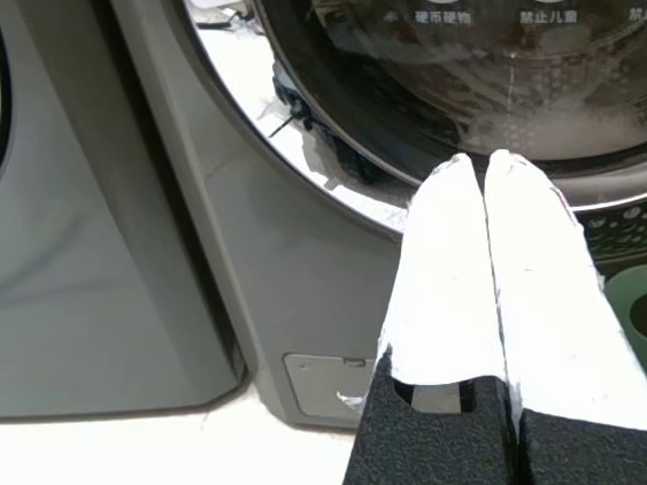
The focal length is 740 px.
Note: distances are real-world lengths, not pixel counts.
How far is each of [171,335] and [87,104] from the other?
11.30 inches

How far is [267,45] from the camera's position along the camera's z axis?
0.55 metres

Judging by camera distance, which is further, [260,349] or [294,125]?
[260,349]

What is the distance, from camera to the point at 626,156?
0.56m

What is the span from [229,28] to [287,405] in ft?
1.53

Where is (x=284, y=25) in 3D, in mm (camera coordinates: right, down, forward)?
(-27, -157, 544)

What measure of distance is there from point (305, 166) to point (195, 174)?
0.11m

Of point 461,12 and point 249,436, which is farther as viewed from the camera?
point 249,436

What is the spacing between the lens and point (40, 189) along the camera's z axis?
0.73 m

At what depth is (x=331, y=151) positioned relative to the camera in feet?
1.98

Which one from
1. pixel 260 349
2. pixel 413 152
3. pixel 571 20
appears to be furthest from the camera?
pixel 260 349

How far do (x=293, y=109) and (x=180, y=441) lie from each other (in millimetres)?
504

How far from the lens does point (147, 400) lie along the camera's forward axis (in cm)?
93.1

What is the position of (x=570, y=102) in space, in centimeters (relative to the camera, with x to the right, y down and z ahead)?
(18.4, -10.4, 54.1)

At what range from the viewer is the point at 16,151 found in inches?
27.73

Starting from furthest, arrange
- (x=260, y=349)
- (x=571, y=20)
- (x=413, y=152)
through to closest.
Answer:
(x=260, y=349)
(x=413, y=152)
(x=571, y=20)

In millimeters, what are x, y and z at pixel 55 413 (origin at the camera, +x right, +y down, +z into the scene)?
(-318, 205, 963)

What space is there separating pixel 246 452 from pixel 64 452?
8.88 inches

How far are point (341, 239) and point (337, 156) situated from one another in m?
0.10

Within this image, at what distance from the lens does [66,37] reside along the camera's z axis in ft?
2.10

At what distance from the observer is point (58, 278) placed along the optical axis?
31.77 inches

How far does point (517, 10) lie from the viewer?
1.649ft

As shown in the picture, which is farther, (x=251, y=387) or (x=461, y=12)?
(x=251, y=387)
